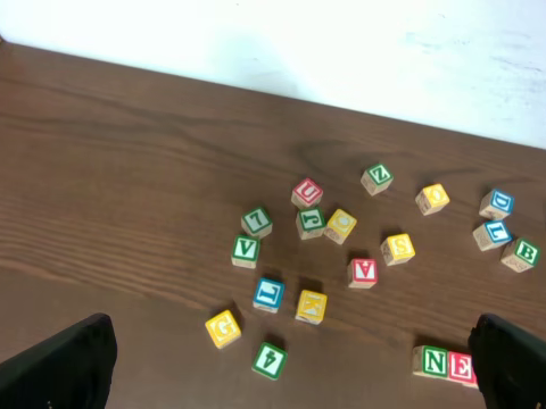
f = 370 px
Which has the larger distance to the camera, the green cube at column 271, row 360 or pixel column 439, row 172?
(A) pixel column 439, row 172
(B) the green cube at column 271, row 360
(A) pixel column 439, row 172

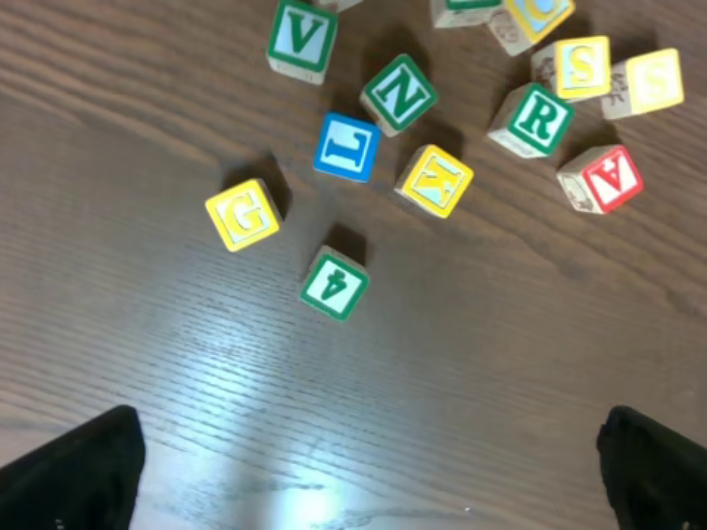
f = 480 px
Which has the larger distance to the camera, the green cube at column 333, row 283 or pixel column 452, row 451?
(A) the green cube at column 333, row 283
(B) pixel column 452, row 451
(B) pixel column 452, row 451

